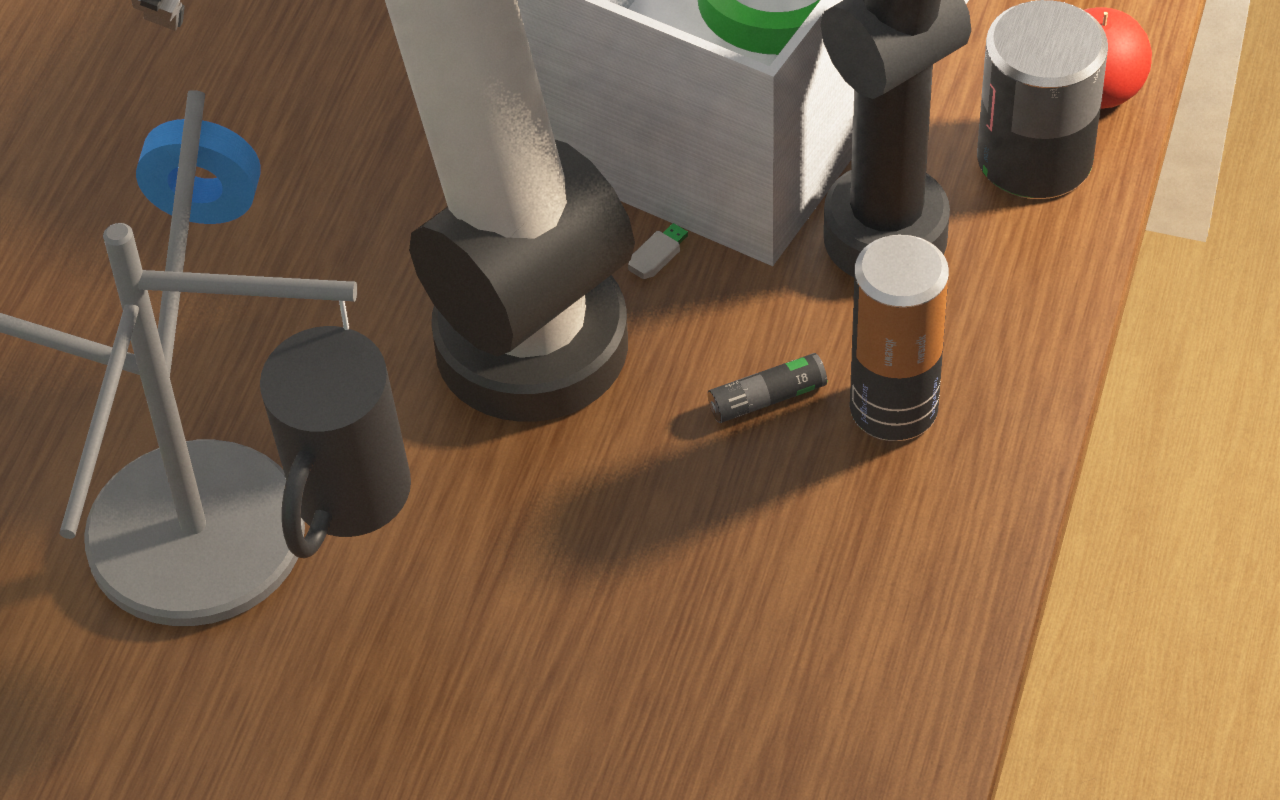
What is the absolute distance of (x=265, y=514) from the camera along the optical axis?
69.06 inches

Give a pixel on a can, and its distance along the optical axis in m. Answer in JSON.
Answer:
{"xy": [1041, 98], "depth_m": 1.825}

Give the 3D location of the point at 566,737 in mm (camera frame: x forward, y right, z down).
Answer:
(1671, -41, 188)

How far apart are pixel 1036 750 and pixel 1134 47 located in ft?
2.437

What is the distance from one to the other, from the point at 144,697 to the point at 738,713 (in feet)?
1.100

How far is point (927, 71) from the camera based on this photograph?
5.730 ft

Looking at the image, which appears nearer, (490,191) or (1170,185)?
(490,191)

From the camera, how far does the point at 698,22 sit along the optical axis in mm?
2003

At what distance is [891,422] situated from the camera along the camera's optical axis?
1770 millimetres

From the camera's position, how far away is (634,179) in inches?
74.33

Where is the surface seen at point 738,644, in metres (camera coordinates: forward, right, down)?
(1.705, 0.056, 0.139)

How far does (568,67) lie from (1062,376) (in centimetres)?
35.5

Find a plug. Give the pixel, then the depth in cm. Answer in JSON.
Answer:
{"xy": [657, 251], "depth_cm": 187.5}

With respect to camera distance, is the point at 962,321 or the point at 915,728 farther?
the point at 962,321

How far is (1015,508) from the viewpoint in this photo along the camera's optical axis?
175.7 cm

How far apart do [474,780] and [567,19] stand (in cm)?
46.6

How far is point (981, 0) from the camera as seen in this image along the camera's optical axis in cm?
201.2

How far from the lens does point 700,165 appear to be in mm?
1840

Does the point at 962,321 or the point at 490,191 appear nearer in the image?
the point at 490,191
